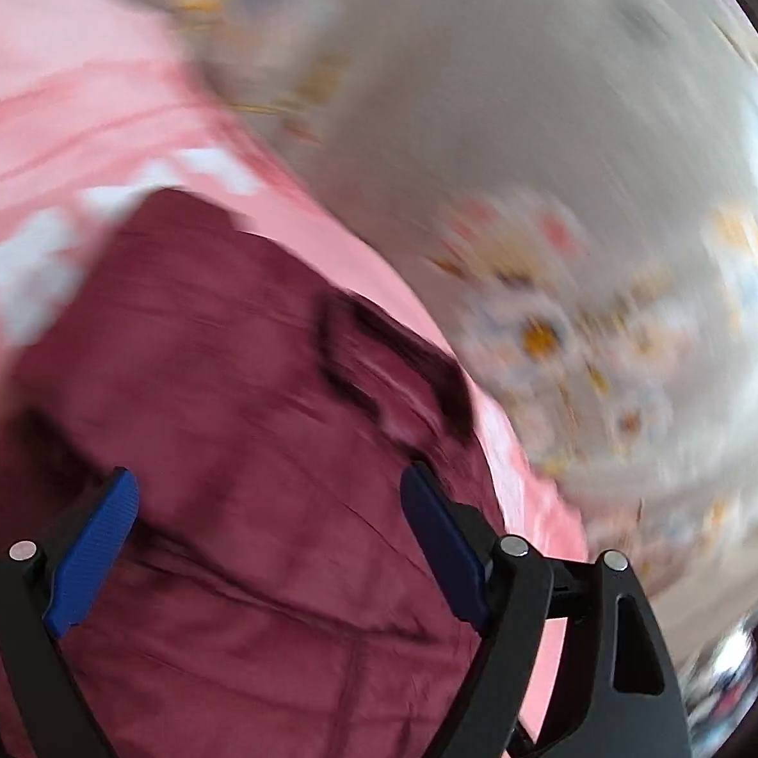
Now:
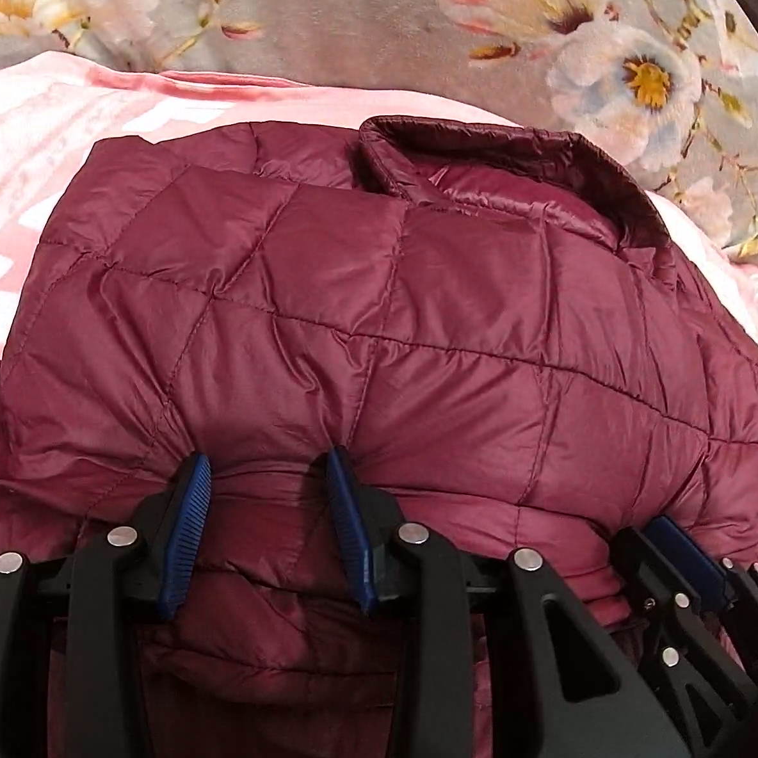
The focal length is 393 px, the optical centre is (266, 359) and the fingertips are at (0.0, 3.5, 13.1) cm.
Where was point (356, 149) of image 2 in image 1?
[327, 301]
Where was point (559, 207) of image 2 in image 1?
[417, 395]
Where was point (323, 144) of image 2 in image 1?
[311, 287]
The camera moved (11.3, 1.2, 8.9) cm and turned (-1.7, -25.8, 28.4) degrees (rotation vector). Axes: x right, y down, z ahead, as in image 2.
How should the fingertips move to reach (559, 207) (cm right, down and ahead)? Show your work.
Same point in image 1: (417, 395)
Lens distortion: too large to triangulate
Depth ≈ 20.1 cm
Right of the camera ≈ 20.3 cm
Down from the camera ≈ -10.5 cm
Offset = (right, down, depth) - fingertips = (20.3, -10.5, 20.1) - (0.0, 3.5, 13.1) = (20.3, -14.0, 7.0) cm
Between the fingers? no
